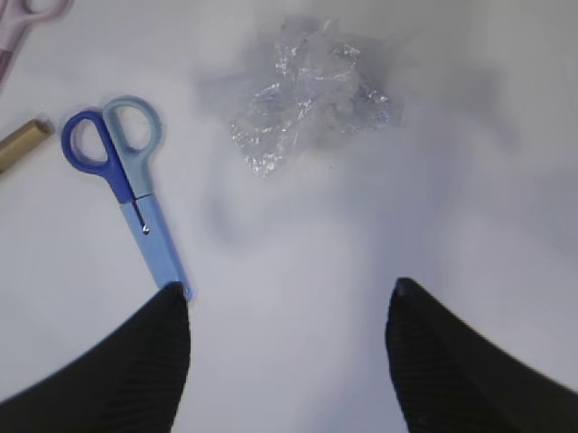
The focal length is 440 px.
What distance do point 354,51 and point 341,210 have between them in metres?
0.088

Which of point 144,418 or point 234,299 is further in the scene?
point 234,299

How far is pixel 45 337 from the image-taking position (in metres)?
0.269

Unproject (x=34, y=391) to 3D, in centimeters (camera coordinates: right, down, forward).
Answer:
(-4.0, 3.0, 7.0)

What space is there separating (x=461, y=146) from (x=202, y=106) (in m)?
0.146

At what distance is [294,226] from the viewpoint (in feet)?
0.844

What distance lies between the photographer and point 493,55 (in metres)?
0.242

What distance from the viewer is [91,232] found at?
0.260 meters

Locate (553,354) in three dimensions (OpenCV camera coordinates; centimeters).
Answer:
(15.4, 9.1, 26.3)

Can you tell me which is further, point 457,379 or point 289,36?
point 289,36

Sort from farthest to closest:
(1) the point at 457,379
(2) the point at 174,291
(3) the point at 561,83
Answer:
(3) the point at 561,83
(2) the point at 174,291
(1) the point at 457,379

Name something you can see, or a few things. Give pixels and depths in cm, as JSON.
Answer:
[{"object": "crumpled plastic sheet", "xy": [308, 89], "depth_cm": 24.7}, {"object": "blue scissors", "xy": [125, 180], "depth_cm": 25.0}]

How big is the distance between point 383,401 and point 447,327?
20.4 cm

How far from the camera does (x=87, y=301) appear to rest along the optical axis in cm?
26.5

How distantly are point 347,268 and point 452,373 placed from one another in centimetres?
18.0

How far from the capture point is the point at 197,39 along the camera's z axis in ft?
0.805

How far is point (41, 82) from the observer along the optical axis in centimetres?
25.0

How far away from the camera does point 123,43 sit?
0.247m
